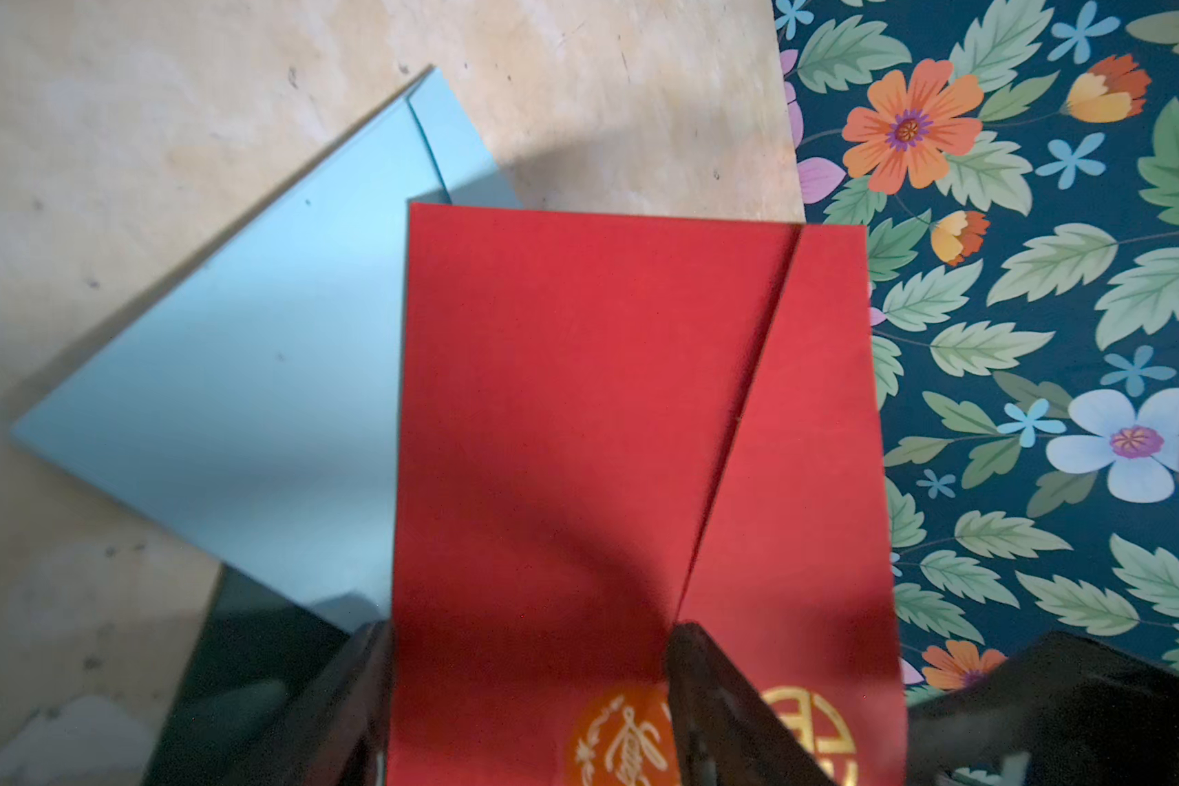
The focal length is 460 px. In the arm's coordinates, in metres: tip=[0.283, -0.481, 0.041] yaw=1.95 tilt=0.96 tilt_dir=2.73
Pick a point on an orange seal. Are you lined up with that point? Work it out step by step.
Orange seal: pixel (619, 747)
Spot straight below the gripper: (539, 645)
Offset right in the image: about 0.009 m
Offset up in the image: about -0.016 m
Image right, in the arm's axes = (cos(yaw), sin(yaw)) = (cos(1.95), sin(1.95)) = (-0.370, 0.929)
Image up, in the arm's axes = (-sin(yaw), cos(yaw)) = (-0.929, -0.370)
Move = offset right * image right + offset up * image up = 0.009 * (-0.370, 0.929) + (-0.016) * (-0.929, -0.370) = (0.012, 0.014) m
Goal = tip + move = (0.283, -0.481) + (0.012, 0.014) = (0.295, -0.467) m
Length of the move = sqrt(0.012^2 + 0.014^2) = 0.018 m
Lined up (within 0.02 m)? 0.018 < 0.02, so yes
